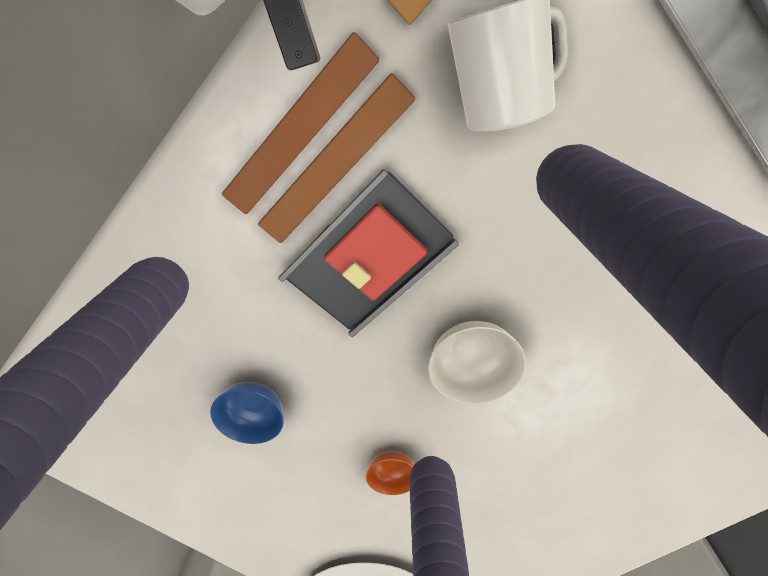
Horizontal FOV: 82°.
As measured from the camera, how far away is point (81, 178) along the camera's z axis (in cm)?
140.9

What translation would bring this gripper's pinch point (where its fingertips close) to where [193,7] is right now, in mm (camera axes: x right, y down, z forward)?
(-81, -129, 47)

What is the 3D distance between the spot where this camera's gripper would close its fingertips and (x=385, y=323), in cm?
43.9

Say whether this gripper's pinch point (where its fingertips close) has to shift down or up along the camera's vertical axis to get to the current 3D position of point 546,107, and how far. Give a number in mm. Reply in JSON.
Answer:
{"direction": "up", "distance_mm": 167}

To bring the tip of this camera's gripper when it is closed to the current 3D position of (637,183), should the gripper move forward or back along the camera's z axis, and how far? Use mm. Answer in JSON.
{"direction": "back", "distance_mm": 64}

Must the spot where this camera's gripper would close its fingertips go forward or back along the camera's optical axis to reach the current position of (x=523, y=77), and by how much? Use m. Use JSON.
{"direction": "forward", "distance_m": 0.225}

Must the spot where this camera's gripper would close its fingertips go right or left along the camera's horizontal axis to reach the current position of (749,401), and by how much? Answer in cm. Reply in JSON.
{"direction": "right", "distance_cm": 3.7}

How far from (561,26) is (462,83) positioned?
0.364 ft

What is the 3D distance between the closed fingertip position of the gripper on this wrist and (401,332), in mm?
447

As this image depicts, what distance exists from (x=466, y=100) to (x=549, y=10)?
9.2 cm

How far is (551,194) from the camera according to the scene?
0.100m

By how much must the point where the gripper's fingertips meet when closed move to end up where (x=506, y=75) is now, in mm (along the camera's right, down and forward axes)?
(101, -185, 225)

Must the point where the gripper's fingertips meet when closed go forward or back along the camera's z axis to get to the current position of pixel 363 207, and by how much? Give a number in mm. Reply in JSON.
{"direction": "forward", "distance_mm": 349}

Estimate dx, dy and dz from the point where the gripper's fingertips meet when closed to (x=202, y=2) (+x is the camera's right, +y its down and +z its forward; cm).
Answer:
(-7.4, -12.7, 4.1)

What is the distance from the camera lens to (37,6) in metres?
1.190

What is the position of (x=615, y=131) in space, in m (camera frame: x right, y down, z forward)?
(0.240, -0.163, 0.461)

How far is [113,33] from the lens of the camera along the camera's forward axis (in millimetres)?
1217

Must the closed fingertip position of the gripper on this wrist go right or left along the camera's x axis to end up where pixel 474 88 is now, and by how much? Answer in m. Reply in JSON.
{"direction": "right", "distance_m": 0.078}

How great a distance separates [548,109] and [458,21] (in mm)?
106

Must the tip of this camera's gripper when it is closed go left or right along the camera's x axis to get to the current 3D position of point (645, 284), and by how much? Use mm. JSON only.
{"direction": "right", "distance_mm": 37}
